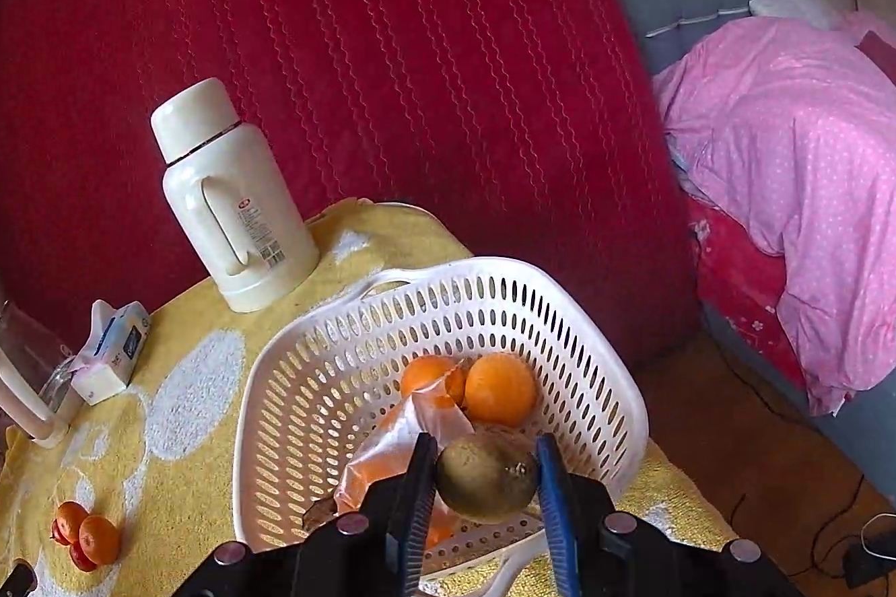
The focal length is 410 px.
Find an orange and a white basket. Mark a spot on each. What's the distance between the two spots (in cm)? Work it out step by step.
Orange: pixel (500, 383), depth ≈ 21.4 cm
White basket: pixel (324, 379), depth ≈ 23.2 cm
Offset in the image plane ≈ 10.2 cm
Depth offset = 23.2 − 21.4 = 1.8 cm
Distance = √(offset in the image plane² + depth offset²) = √(10.2² + 1.8²) = 10.4 cm
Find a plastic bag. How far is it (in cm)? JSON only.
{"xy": [429, 410], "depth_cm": 13.9}
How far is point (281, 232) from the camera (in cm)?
37.9
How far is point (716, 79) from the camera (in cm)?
86.6
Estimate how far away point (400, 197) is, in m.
0.790
